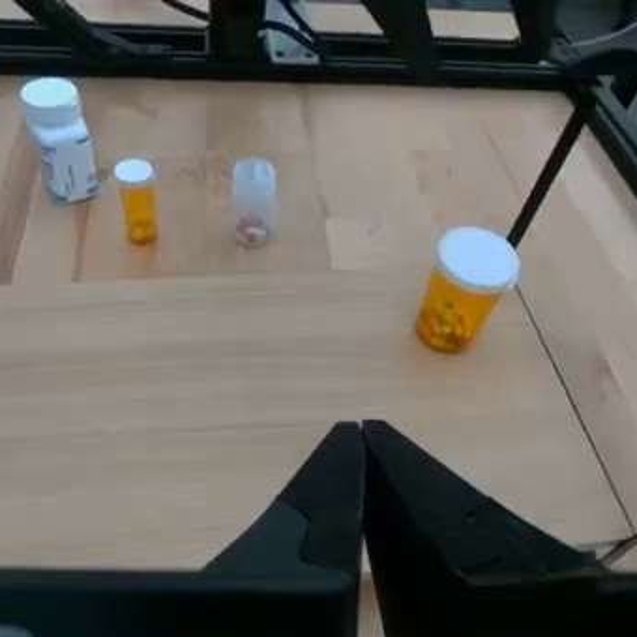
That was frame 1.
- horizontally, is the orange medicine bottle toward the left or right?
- Right.
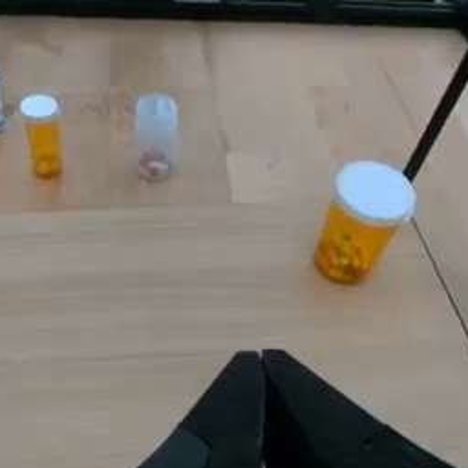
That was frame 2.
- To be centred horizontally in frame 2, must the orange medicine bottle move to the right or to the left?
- Left.
